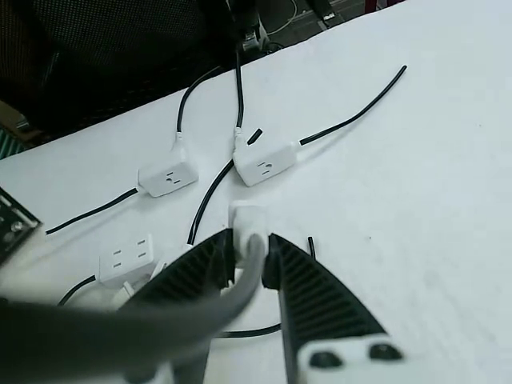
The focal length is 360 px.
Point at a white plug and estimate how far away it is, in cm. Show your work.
Position in the image: (264, 159)
Edge pixels: (232, 154), (290, 166)
Span in the image = sqrt((290 - 232)^2 + (166 - 154)^2) = 59 px
Actual span ≈ 4.9 cm
Depth = focal length * actual span / span in the image = 360 * 4.9 / 59 = 29.9 cm
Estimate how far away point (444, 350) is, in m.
0.206
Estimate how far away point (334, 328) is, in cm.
8.6
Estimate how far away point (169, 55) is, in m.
0.580
